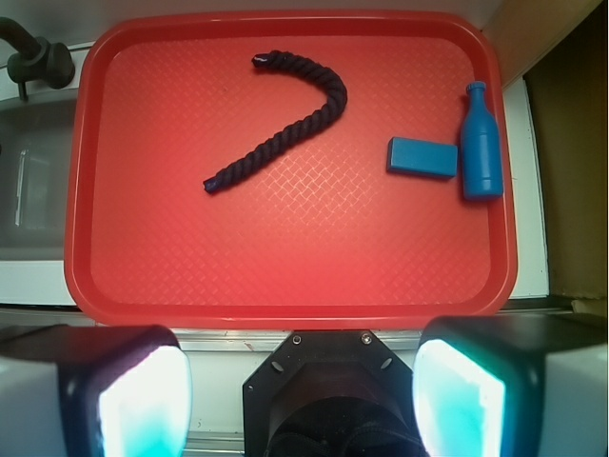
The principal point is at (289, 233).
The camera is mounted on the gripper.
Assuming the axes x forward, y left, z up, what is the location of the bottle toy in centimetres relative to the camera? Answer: (26.8, -16.8, 7.0)
